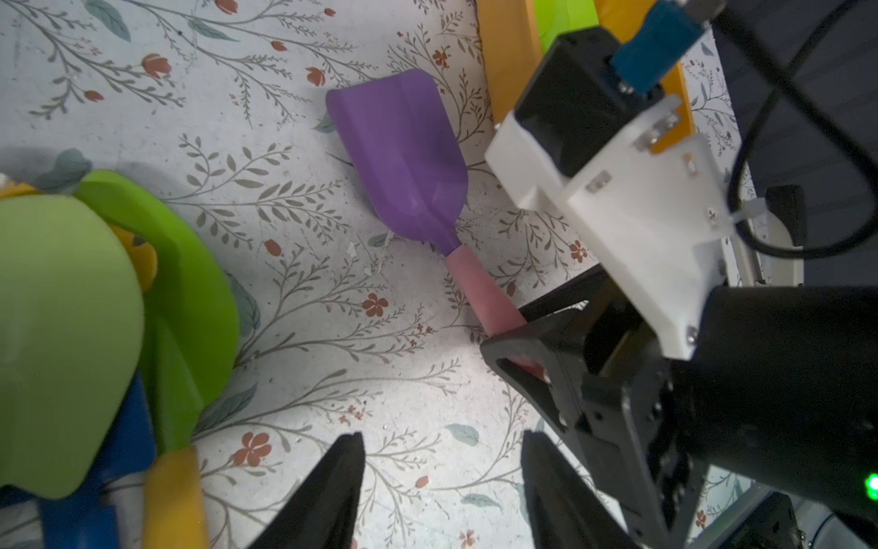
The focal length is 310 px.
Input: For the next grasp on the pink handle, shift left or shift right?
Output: Right!
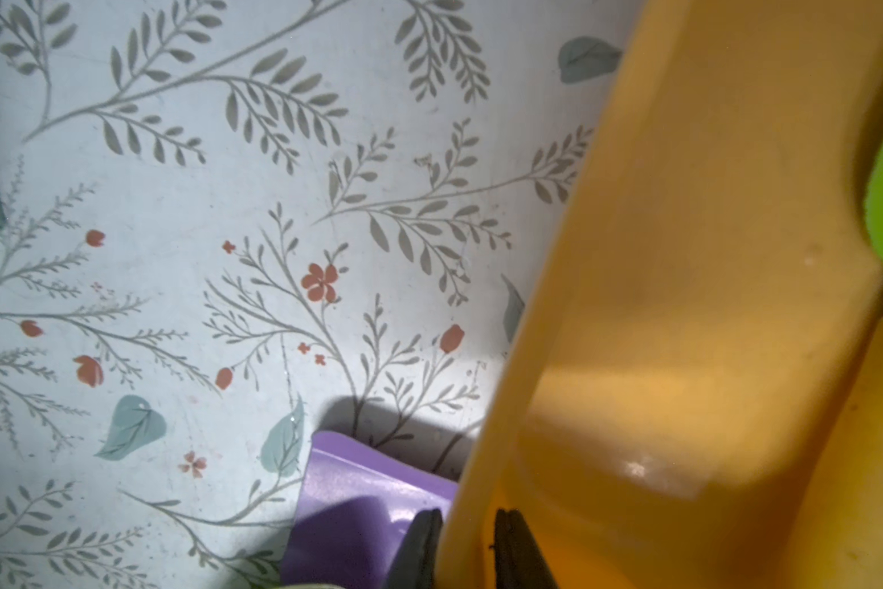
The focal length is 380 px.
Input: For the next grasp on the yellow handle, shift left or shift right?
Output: Right!
